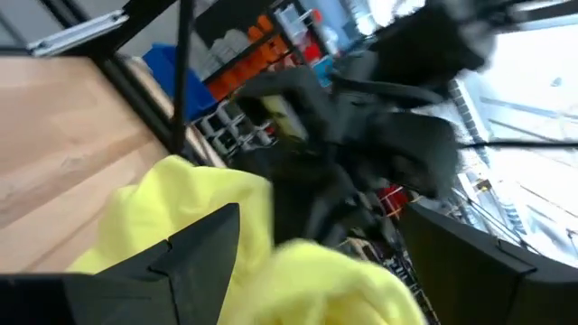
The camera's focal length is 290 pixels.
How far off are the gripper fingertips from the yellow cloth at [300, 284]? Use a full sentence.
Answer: The distance separating the yellow cloth at [300, 284] from the fingertips is 27 mm.
